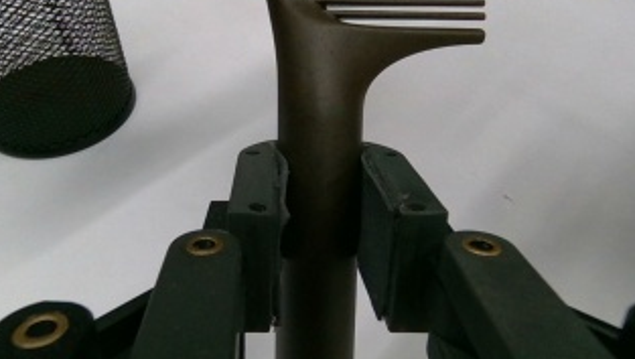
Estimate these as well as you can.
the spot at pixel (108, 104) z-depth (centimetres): 22.0
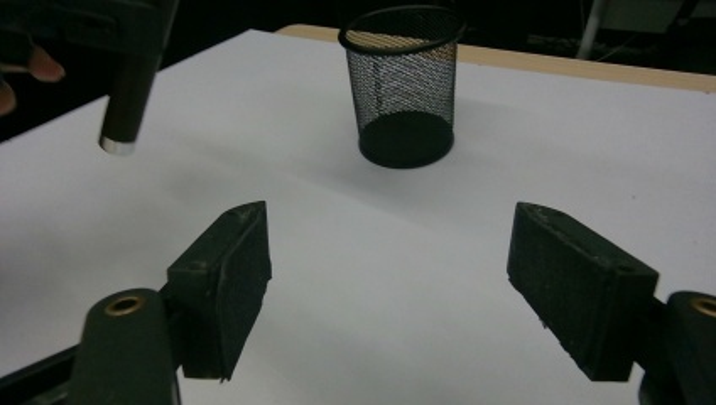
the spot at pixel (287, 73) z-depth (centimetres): 46.3
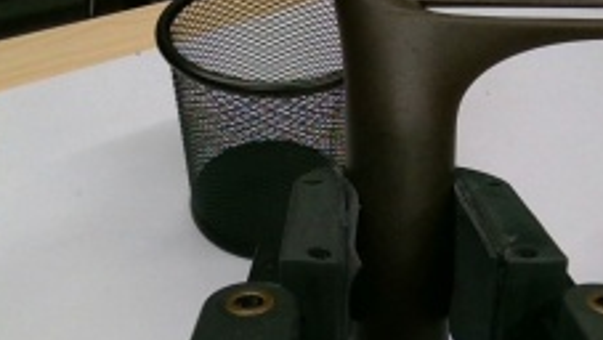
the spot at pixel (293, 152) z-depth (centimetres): 23.3
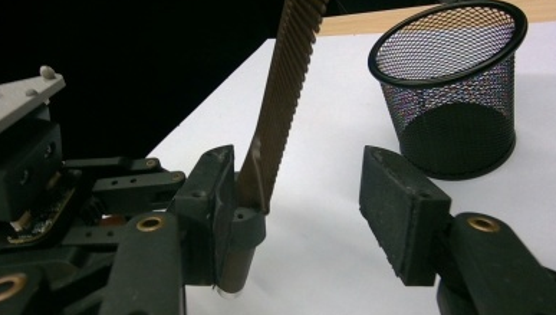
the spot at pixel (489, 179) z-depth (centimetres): 22.8
